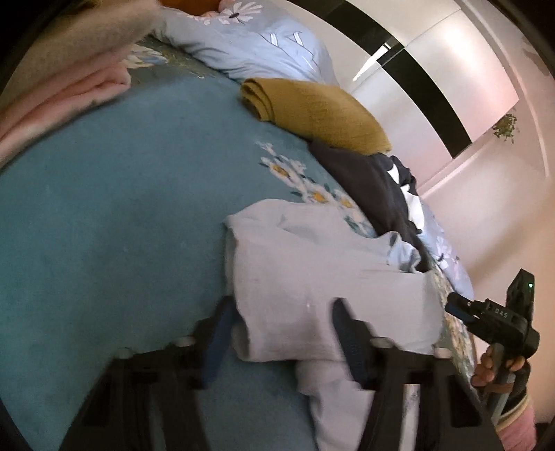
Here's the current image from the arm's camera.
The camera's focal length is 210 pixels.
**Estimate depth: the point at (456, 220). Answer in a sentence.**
The point at (456, 220) lies at roughly 1932 millimetres from the camera.

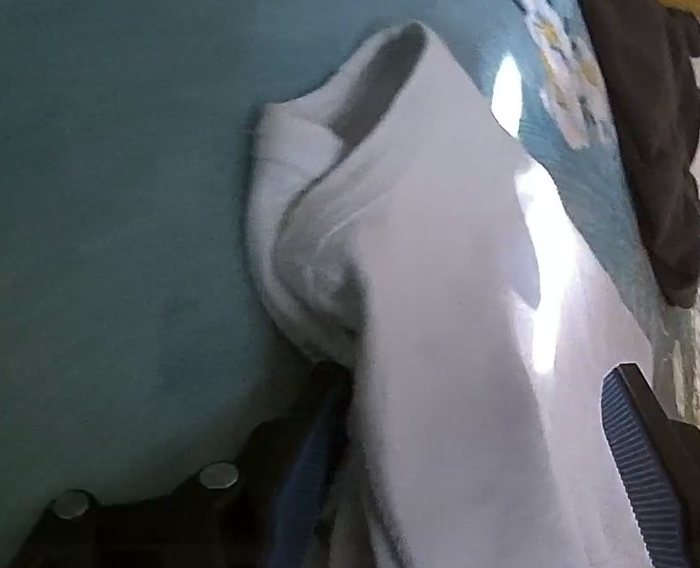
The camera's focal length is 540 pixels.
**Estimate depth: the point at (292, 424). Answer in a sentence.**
The point at (292, 424) lies at roughly 101 millimetres from the camera.

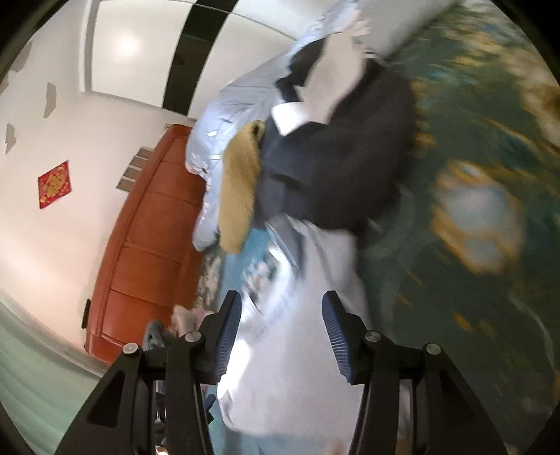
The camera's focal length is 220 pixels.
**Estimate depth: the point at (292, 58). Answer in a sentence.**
The point at (292, 58) lies at roughly 311 millimetres from the camera.

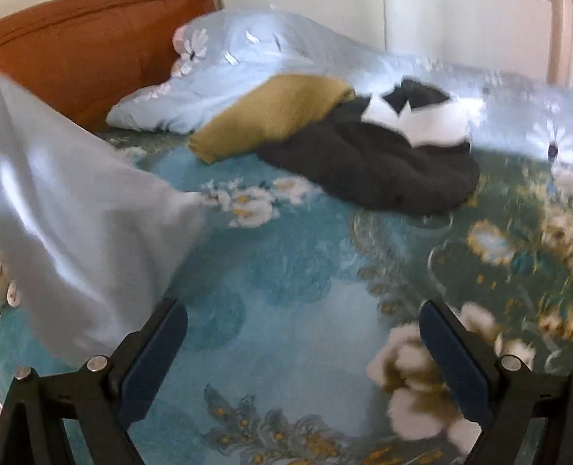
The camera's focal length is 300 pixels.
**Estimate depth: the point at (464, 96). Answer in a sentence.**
The point at (464, 96) lies at roughly 626 millimetres from the camera.

